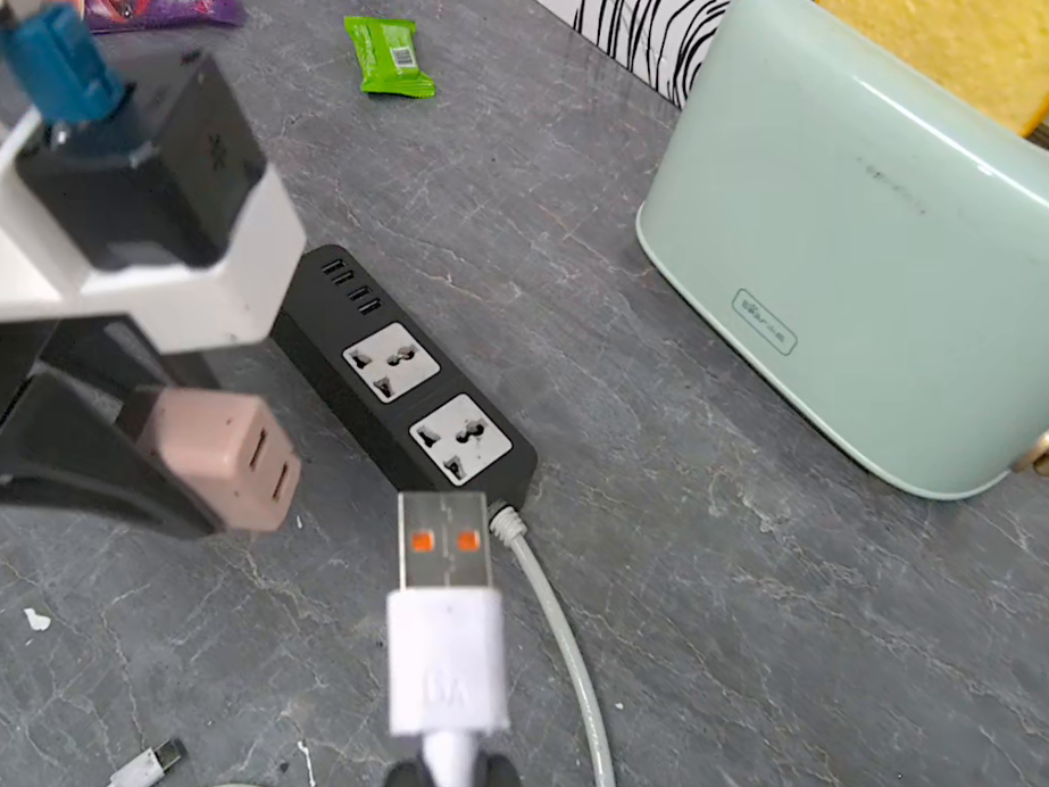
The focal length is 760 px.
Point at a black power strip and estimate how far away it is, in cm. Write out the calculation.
Pixel: (414, 409)
Edges: (354, 436), (444, 352)
Span in pixels = sqrt((444 - 354)**2 + (436 - 352)**2) = 123 px
Real span ~ 5.5 cm
Depth = focal length * real span / span in pixels = 760 * 5.5 / 123 = 34.0 cm
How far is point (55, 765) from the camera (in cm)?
26.5
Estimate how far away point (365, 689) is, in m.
0.295
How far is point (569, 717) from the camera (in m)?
0.301
